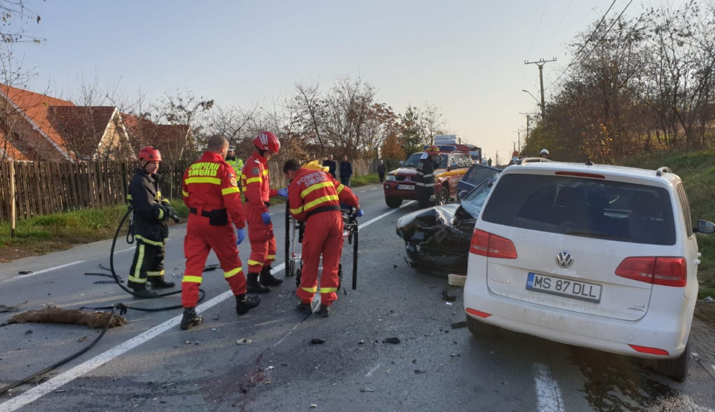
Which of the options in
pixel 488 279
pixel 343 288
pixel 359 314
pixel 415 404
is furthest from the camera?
pixel 343 288

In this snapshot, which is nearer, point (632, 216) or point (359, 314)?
point (632, 216)

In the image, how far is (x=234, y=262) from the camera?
4.93m

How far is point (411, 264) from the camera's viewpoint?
6980 millimetres

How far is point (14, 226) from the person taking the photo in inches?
414

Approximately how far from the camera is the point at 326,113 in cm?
3569

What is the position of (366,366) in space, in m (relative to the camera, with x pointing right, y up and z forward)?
(0.07, -1.27, 3.98)

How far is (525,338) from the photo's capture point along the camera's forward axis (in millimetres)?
4648

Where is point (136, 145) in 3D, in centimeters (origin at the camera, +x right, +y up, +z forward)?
(-767, 210, 1756)

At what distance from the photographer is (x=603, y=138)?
22562 millimetres

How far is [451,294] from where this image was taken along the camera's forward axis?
6.06 meters

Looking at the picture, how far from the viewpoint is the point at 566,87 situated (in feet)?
80.8

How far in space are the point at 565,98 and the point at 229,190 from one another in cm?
2383

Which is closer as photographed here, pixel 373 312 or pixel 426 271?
pixel 373 312

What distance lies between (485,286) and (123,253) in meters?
7.19

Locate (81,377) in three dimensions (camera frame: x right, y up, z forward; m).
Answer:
(-2.02, -1.26, 3.70)

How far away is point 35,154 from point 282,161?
38.4ft

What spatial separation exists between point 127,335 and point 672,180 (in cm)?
481

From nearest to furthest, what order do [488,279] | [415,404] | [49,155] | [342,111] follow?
[415,404] < [488,279] < [49,155] < [342,111]

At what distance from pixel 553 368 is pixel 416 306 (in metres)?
1.83

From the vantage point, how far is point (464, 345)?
444 centimetres

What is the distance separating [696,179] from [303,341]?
1239 cm
